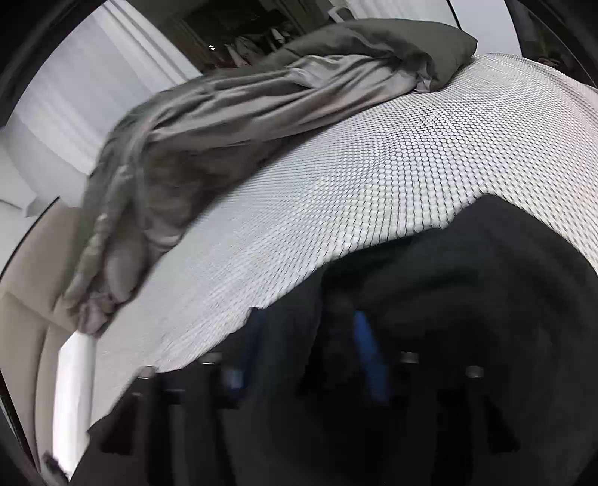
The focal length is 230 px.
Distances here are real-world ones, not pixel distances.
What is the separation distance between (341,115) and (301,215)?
30.9 cm

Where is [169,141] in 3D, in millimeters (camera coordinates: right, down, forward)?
(-286, -238, 375)

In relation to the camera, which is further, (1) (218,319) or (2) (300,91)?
(2) (300,91)

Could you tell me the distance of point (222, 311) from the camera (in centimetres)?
28.5

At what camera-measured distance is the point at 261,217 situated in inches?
14.79

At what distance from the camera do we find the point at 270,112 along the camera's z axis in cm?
42.5

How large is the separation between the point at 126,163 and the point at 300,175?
379 millimetres

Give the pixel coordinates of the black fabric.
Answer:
(430, 318)

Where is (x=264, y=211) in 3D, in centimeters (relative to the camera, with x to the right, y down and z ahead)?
(-7.3, -7.5, 38.3)

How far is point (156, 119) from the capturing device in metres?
0.33

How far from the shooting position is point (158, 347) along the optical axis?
1.066 ft

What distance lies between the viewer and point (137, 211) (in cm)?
44.3

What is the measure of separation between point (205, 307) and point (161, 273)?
0.29 meters

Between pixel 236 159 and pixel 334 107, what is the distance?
271mm

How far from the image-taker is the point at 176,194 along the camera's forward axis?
49.9cm

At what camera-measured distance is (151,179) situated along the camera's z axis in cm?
41.3

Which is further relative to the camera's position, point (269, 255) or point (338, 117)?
point (338, 117)
